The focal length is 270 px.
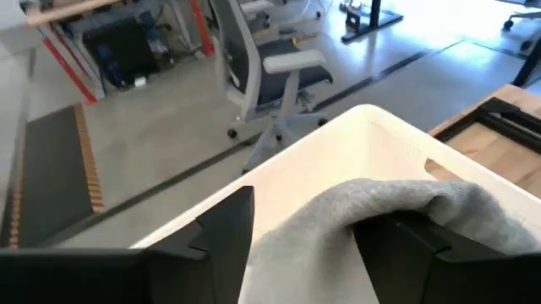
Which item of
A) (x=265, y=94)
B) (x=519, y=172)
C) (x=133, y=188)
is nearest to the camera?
(x=519, y=172)

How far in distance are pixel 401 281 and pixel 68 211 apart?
2.125 meters

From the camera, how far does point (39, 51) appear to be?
3.499 meters

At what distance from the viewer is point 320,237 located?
9.5cm

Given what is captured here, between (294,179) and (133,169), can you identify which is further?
(133,169)

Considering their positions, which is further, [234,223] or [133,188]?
[133,188]

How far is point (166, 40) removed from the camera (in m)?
2.900

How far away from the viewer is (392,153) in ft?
1.242

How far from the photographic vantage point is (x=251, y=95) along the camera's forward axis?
1261 millimetres

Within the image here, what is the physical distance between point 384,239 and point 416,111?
6.874 feet

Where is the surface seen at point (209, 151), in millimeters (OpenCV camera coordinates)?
(-442, -22, 1902)

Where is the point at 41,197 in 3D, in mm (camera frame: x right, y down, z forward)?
(-1555, 286, 1820)

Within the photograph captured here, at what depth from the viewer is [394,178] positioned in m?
0.398

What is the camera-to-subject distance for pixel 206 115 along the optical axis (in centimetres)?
218.9

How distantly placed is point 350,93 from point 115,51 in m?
2.153

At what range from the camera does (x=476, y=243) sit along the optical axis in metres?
0.061

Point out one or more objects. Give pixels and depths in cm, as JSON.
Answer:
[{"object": "grey garment", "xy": [380, 207], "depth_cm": 7.8}]

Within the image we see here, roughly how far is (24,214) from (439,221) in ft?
7.743
